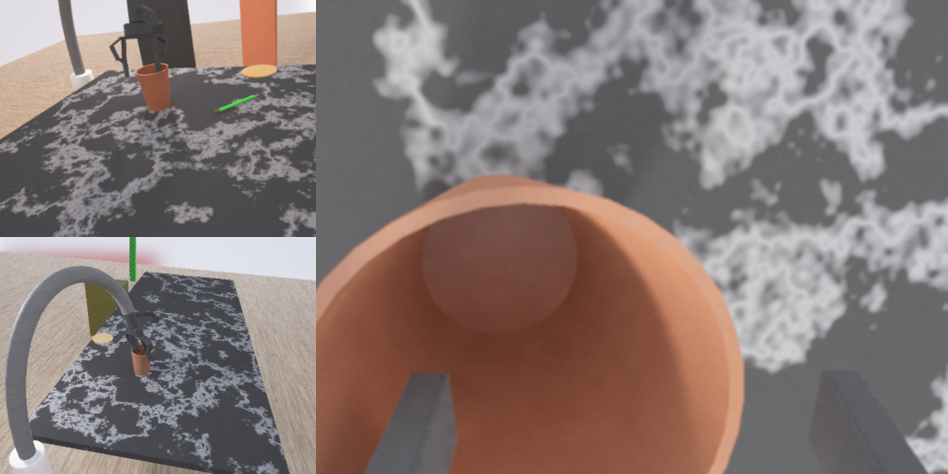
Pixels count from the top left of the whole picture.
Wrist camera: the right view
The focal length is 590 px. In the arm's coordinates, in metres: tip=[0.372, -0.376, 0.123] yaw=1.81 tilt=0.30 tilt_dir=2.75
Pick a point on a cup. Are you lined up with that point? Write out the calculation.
Cup: at (531, 359)
Where the gripper would land: (570, 278)
Offset right in the image ≈ -0.016 m
Offset up in the image ≈ -0.021 m
Image right, in the arm's axes = (cos(yaw), sin(yaw)) = (cos(1.81), sin(1.81)) = (-0.237, 0.972)
Image up, in the arm's axes = (-sin(yaw), cos(yaw)) = (-0.972, -0.237)
Move = offset right × image right + offset up × image up = -0.016 × (-0.237, 0.972) + (-0.021) × (-0.972, -0.237) = (0.024, -0.011) m
New position = tip + move = (0.372, -0.376) + (0.024, -0.011) = (0.396, -0.387) m
Distance to move = √(0.024² + (-0.011)²) = 0.026 m
Lined up (within 0.02 m)? 0.026 ≥ 0.02, so no
